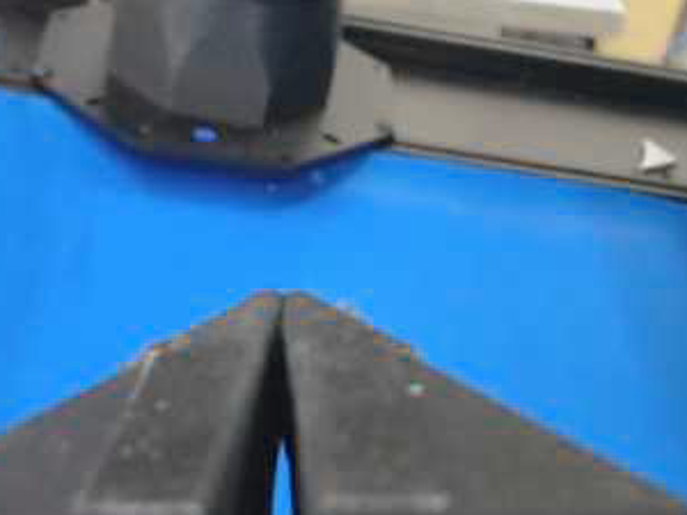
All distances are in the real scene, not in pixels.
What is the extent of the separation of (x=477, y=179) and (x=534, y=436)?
719 millimetres

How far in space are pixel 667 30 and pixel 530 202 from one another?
198.6 centimetres

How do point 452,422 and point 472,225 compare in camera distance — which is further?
point 472,225

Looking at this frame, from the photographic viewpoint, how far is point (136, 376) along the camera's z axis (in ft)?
0.399

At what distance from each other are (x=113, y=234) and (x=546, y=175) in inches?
10.29

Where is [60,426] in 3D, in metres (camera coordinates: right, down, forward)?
(-0.021, 0.012, 0.107)

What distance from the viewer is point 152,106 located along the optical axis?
78.8 centimetres

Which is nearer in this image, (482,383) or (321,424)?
(321,424)

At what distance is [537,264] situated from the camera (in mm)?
760

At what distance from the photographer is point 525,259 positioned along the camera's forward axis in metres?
0.762

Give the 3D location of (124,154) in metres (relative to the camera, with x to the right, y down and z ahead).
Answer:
(-0.114, -0.054, 0.773)

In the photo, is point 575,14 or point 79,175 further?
point 575,14

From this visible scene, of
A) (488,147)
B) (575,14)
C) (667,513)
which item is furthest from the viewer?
(575,14)

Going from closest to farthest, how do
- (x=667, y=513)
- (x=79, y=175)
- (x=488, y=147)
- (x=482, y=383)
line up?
(x=667, y=513) < (x=482, y=383) < (x=79, y=175) < (x=488, y=147)

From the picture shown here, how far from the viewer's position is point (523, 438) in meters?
0.104

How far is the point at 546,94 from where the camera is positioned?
3.092 ft

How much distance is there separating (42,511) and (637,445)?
58.6 centimetres

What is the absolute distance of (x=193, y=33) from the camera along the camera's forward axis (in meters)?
0.768

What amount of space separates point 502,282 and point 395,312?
69mm

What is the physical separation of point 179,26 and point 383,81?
5.68 inches

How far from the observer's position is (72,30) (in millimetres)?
844

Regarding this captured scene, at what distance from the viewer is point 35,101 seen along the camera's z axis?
2.616 feet

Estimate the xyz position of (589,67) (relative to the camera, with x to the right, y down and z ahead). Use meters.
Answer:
(0.157, -0.122, 0.959)
